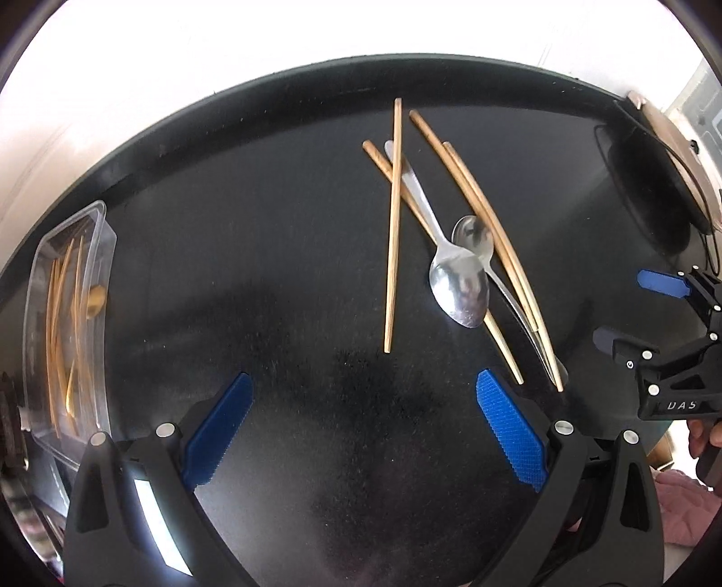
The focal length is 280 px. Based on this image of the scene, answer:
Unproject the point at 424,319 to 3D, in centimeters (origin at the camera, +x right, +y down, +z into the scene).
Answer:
(4.1, 1.5, 17.8)

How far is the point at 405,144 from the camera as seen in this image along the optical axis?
0.21 meters

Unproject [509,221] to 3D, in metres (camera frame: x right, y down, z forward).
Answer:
(0.118, -0.061, 0.194)

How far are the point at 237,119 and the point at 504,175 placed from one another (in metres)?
0.27

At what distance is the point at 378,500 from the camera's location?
0.15 m

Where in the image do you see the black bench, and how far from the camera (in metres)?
(270, 253), 0.186 metres

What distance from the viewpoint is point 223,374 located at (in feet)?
0.55

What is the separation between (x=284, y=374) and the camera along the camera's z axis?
0.555 ft

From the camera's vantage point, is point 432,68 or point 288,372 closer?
point 288,372

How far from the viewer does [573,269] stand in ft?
0.61

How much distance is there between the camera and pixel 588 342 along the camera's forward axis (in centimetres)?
17.6

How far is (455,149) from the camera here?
21.1 cm

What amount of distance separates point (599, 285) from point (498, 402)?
0.20 m

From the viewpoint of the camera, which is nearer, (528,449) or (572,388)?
(528,449)

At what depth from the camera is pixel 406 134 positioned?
0.709ft

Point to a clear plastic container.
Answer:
[67, 325]

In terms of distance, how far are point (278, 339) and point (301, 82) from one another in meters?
0.26

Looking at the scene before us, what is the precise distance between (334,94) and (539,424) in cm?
31.5

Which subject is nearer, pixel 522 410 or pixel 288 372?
pixel 522 410
